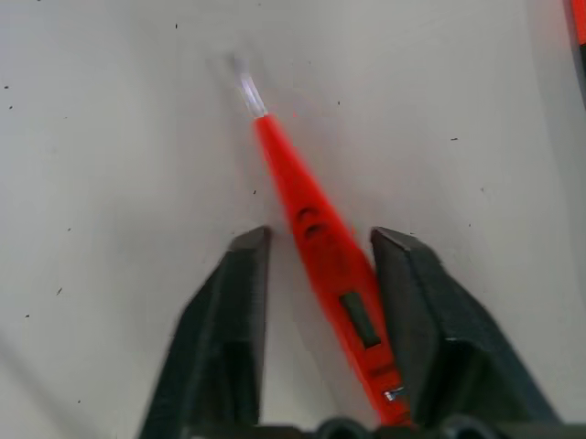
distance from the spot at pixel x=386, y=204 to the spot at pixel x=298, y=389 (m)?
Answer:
0.058 metres
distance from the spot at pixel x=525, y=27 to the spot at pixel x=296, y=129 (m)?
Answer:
0.071 metres
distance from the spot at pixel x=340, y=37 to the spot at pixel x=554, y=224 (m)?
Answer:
0.084 metres
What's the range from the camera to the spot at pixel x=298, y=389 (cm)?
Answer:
10.2 centimetres
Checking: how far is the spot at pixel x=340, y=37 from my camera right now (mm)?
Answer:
100 millimetres
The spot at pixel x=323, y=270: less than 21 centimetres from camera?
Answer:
Yes
